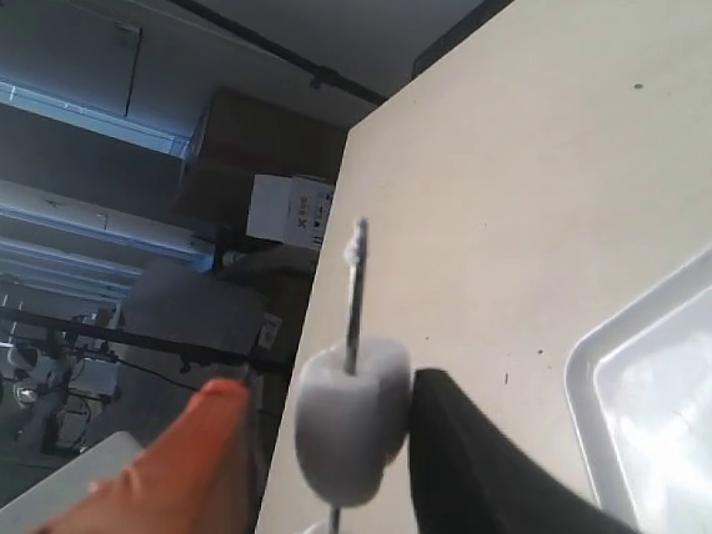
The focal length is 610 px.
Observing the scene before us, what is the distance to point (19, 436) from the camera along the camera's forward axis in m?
2.754

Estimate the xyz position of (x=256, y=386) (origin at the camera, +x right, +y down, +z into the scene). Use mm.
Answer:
(-317, 380, 1969)

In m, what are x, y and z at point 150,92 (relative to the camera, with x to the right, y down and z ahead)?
(-0.730, -0.620, 2.160)

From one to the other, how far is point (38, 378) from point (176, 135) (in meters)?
1.581

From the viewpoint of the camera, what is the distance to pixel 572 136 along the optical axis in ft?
1.691

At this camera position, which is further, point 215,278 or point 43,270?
point 43,270

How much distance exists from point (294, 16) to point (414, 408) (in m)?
1.463

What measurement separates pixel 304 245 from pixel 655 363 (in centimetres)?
150.0

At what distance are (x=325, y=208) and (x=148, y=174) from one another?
51.20 inches

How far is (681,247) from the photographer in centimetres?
38.7

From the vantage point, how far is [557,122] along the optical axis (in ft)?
1.769

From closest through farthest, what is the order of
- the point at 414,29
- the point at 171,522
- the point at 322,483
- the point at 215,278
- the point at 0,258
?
the point at 171,522
the point at 322,483
the point at 414,29
the point at 215,278
the point at 0,258

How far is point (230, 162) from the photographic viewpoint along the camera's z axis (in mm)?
1997

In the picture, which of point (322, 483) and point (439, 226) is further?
point (439, 226)

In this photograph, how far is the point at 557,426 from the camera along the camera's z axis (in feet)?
1.450

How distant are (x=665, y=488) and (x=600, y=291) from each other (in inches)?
5.37

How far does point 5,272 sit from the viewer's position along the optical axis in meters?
4.862

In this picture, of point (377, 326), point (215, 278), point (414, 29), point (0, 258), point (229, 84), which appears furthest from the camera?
point (0, 258)

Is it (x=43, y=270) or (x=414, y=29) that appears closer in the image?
(x=414, y=29)

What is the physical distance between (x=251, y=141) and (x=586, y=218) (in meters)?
1.686

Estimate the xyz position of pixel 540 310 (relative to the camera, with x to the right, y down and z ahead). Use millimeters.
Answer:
(145, 34, 492)

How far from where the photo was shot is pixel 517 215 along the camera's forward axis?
0.556 m

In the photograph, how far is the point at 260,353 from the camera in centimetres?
201.1
